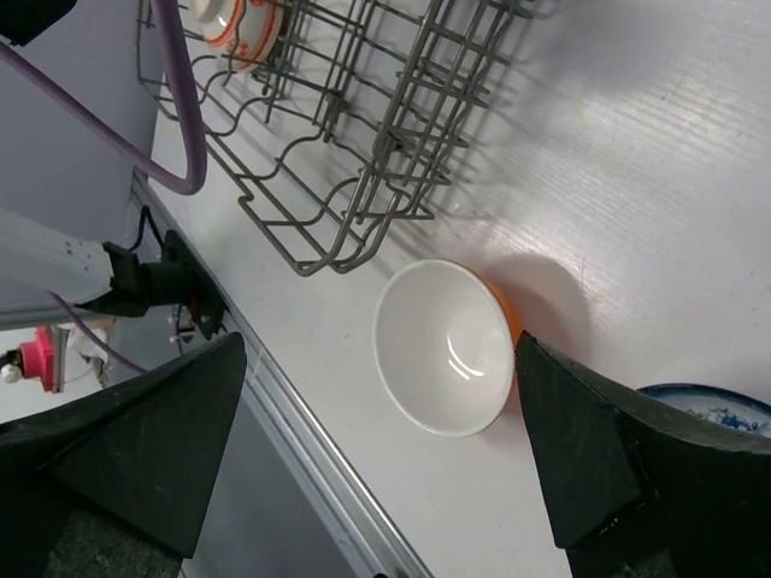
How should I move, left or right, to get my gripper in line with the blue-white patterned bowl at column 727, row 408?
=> Right
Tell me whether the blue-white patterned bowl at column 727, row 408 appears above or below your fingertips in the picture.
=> Below
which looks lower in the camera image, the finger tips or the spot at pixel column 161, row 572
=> The spot at pixel column 161, row 572
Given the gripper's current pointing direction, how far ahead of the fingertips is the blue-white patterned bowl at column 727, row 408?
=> About 1.0 centimeters
